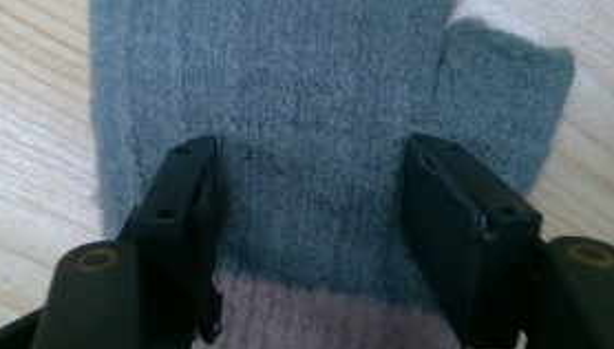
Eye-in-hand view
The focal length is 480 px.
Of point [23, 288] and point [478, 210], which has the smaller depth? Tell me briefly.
Point [23, 288] and point [478, 210] differ in depth, and the closer of them is point [478, 210].
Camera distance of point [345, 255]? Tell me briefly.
Looking through the camera, point [345, 255] is about 4 inches away.
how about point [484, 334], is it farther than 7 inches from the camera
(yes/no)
No.
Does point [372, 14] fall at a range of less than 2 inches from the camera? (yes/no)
No.
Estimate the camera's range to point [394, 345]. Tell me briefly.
The estimated depth of point [394, 345] from the camera is 4 inches.
